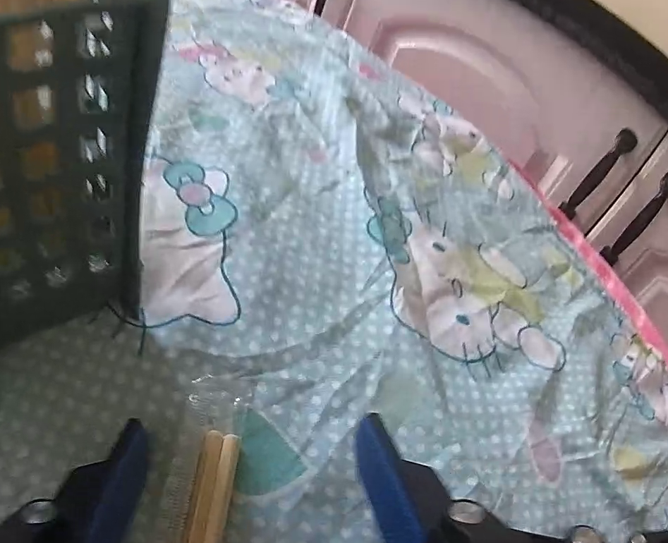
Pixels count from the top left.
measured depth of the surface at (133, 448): 9.1 centimetres
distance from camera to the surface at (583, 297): 26.4 centimetres
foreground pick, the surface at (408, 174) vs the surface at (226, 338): the surface at (226, 338)
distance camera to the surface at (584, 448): 17.6 centimetres
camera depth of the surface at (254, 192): 19.9 centimetres
